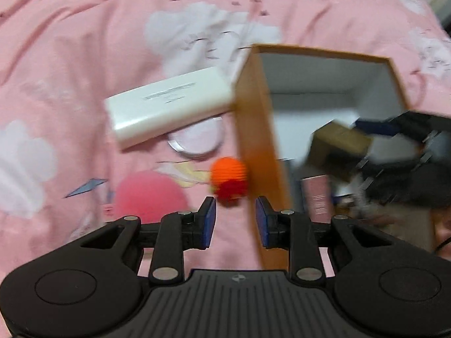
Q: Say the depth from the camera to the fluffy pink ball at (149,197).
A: I'd say 20.9 centimeters.
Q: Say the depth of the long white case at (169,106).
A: I'd say 28.2 centimeters.
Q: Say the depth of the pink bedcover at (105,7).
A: I'd say 27.0 centimeters.
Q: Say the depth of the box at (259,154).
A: I'd say 24.5 centimeters.
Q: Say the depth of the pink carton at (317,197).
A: I'd say 23.3 centimeters.
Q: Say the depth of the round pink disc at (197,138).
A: I'd say 30.9 centimeters.
